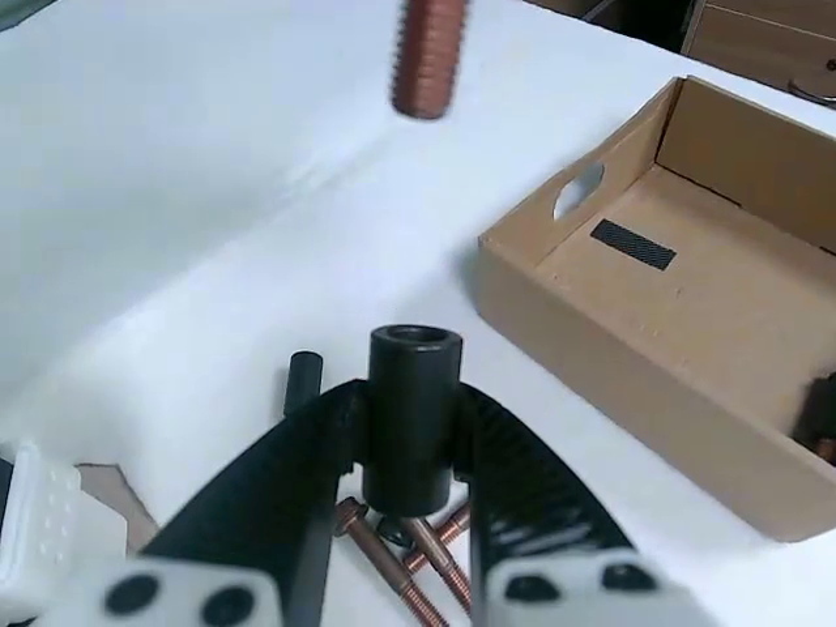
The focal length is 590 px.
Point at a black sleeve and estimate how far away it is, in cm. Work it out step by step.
Pixel: (416, 414)
Edge pixels: (403, 519), (419, 325)
Apparent size = sqrt((419 - 403)^2 + (519 - 325)^2) = 195 px
True size ≈ 4.4 cm
Distance from the camera = focal length * true size / apparent size = 590 * 4.4 / 195 = 13.3 cm
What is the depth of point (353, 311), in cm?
33.7
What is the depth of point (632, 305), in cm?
33.2
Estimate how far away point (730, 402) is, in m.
0.234
